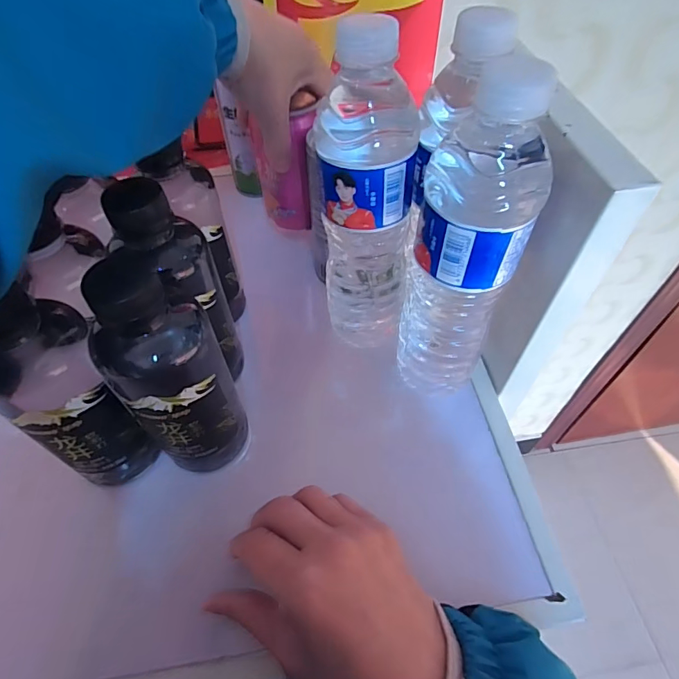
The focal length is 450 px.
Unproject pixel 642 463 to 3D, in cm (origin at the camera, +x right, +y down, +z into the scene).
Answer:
(104.0, 42.4, 155.1)

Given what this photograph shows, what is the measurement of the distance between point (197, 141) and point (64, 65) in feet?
1.35

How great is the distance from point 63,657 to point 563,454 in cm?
157.9

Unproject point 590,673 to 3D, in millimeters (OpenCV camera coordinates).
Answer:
(705, 938, 1269)

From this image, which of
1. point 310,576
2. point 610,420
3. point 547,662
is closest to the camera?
point 310,576

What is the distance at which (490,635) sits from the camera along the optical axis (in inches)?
9.17

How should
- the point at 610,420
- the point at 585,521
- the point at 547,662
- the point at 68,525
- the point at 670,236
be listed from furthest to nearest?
the point at 610,420
the point at 585,521
the point at 670,236
the point at 68,525
the point at 547,662

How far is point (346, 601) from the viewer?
20.9cm

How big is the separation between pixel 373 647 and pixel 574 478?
151.9cm

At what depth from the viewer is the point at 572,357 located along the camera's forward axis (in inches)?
44.28

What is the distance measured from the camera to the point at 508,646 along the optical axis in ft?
0.75

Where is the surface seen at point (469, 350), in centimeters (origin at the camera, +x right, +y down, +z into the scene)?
(8.9, 0.7, 30.9)

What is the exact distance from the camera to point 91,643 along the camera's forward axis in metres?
0.28

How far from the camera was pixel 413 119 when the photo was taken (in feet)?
0.82

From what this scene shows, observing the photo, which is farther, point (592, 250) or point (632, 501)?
point (632, 501)

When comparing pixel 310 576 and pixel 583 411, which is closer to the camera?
pixel 310 576

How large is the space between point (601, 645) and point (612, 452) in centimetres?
58.0

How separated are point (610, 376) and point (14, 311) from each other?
1.32 m

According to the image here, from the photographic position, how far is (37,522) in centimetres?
27.7

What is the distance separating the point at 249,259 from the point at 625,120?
1.766ft

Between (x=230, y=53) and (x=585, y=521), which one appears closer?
(x=230, y=53)

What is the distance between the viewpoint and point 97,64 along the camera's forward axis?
6.79 inches

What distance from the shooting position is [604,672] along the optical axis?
4.129 feet
